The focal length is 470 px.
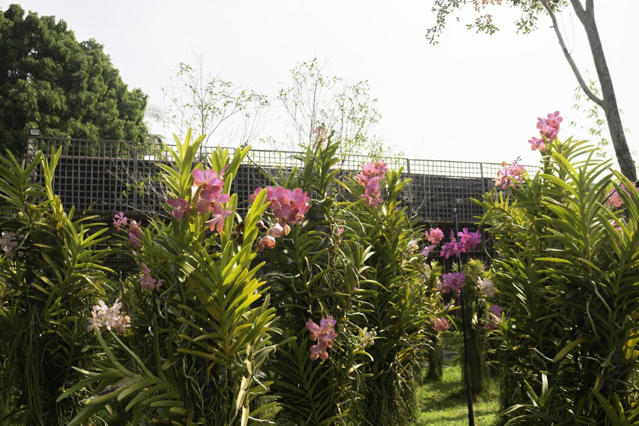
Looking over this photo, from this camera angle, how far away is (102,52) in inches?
604

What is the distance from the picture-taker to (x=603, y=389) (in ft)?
5.09

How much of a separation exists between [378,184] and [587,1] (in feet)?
16.1

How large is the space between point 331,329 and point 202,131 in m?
6.13

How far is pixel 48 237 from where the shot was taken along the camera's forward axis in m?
2.05

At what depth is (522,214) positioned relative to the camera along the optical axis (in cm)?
294

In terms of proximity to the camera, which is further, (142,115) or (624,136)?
(142,115)

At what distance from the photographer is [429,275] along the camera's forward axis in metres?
5.25

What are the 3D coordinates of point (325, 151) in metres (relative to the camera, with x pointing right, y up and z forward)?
(0.03, 0.28, 2.19)

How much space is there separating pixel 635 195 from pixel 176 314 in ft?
4.86

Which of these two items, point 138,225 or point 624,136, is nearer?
point 138,225

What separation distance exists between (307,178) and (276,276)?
1.59ft

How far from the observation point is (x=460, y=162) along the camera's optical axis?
464 inches

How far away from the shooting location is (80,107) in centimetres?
1403

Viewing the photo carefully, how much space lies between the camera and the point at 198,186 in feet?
3.96

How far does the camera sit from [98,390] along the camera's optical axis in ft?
3.88

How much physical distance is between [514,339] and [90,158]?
9016 mm

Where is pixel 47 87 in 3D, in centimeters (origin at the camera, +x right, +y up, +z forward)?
(-769, 355, 1334)

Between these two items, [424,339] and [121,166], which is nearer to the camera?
[424,339]

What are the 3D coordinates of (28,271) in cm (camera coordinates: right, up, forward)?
(-124, -25, 201)

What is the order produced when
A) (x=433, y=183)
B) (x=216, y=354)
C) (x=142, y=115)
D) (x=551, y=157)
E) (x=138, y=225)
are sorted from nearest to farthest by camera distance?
(x=216, y=354) → (x=551, y=157) → (x=138, y=225) → (x=433, y=183) → (x=142, y=115)

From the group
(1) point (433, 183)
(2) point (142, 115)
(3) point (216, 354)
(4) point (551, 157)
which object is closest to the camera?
(3) point (216, 354)

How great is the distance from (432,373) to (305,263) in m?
4.19
